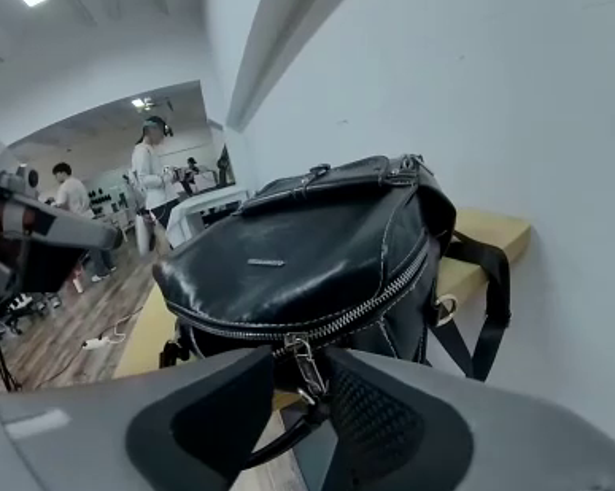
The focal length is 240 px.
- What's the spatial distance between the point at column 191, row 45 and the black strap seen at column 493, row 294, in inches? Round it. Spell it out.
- one hundred thirty inches
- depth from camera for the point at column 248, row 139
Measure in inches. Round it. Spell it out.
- eighty-three inches
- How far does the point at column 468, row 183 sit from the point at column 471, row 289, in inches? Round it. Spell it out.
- ten inches
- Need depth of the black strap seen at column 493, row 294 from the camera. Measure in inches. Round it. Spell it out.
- eleven inches
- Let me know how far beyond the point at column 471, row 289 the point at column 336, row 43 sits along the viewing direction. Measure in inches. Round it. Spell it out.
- twelve inches
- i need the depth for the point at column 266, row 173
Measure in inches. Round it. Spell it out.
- seventy-four inches
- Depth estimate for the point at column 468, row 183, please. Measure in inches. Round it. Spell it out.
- sixteen inches
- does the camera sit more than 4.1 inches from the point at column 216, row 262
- yes
